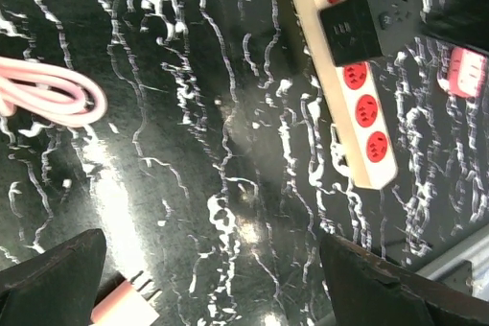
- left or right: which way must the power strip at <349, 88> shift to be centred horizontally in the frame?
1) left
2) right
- 1
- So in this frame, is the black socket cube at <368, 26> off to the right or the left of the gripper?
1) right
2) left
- 1
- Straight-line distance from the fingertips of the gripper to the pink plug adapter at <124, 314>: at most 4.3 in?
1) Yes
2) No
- 2
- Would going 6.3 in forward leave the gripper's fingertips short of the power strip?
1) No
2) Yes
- 2
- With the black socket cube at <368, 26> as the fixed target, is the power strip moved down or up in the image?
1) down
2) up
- 2
